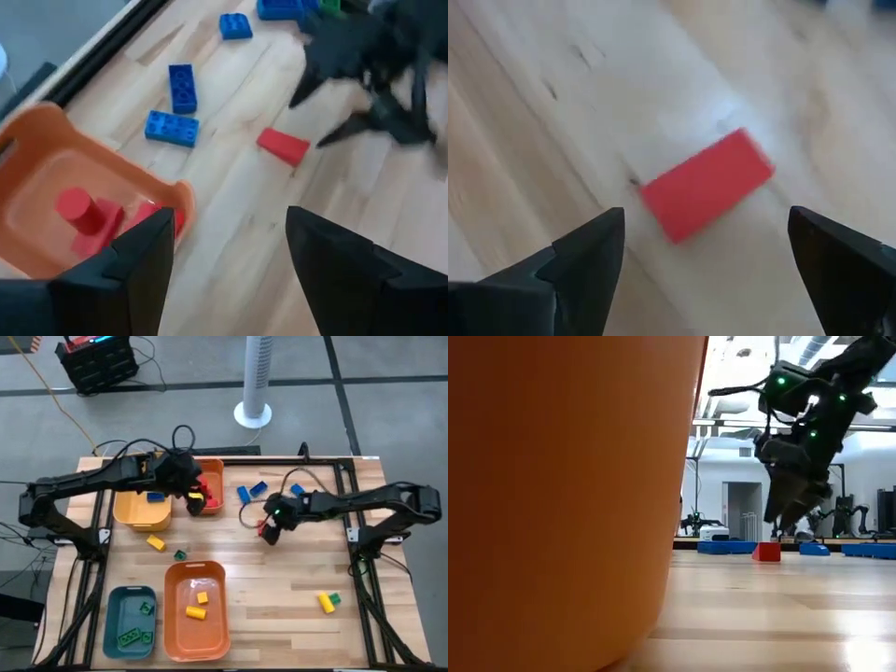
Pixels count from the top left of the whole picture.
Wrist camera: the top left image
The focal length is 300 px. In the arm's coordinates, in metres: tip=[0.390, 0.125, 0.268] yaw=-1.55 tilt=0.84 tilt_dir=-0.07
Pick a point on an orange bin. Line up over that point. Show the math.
Orange bin: at (22, 187)
Spot straight below the gripper: (187, 294)
Error right in the picture ≈ -0.193 m
Error up in the picture ≈ 0.109 m
Picture right, in the arm's axes = (cos(yaw), sin(yaw)) = (cos(-1.55), sin(-1.55)) = (0.021, -1.000)
Picture up, in the arm's axes = (-sin(yaw), cos(yaw)) = (1.000, 0.021)
Move = error right × picture right + error up × picture up = -0.193 × (0.021, -1.000) + 0.109 × (1.000, 0.021) = (0.105, 0.195) m
Target = tip + move = (0.390, 0.125) + (0.105, 0.195) = (0.495, 0.320) m
Distance to move = √(0.105² + 0.195²) = 0.221 m
Lined up to begin with (within 0.02 m)? 0.221 ≥ 0.02, so no
